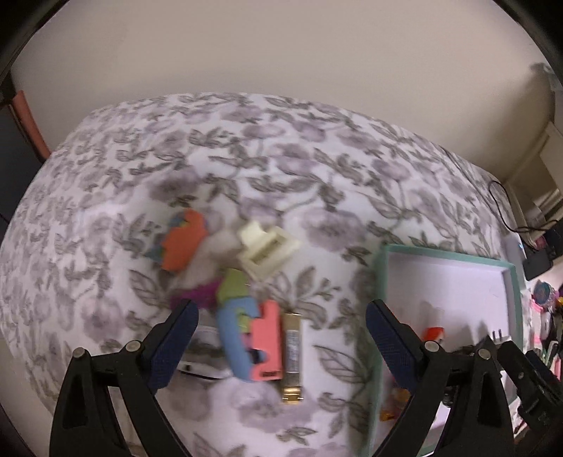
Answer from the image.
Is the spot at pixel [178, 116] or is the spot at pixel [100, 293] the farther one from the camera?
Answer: the spot at pixel [178, 116]
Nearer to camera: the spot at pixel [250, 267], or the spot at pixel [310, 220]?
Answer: the spot at pixel [250, 267]
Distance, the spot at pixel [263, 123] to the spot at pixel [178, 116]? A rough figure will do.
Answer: 7 in
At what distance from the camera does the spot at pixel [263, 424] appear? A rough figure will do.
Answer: 6 in
